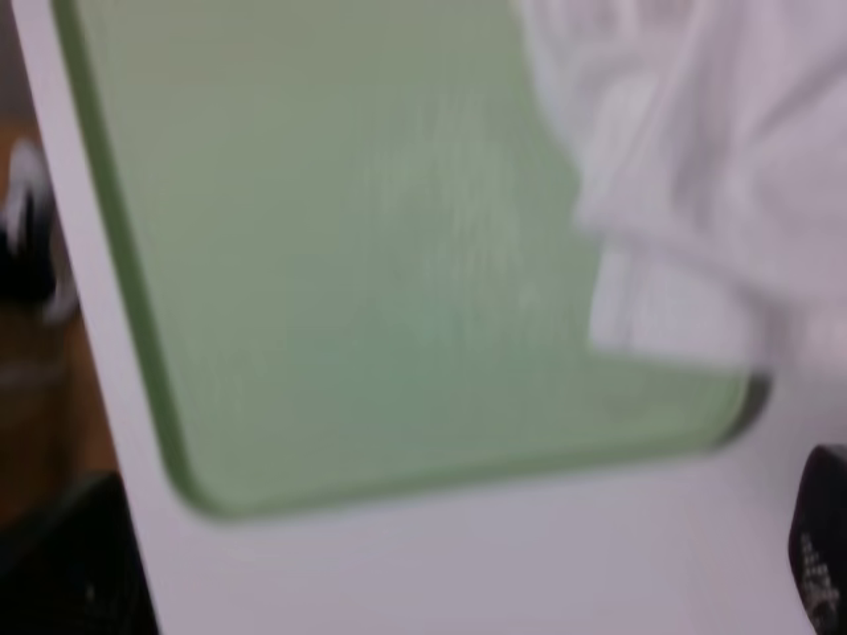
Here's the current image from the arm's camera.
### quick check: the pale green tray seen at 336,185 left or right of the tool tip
left

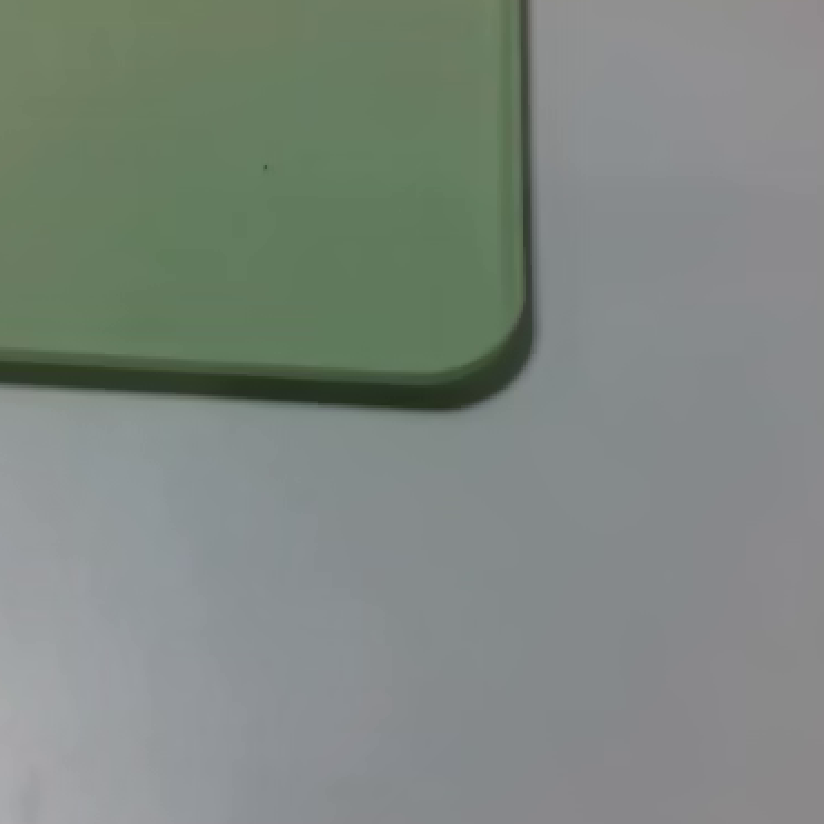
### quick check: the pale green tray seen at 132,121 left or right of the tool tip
left

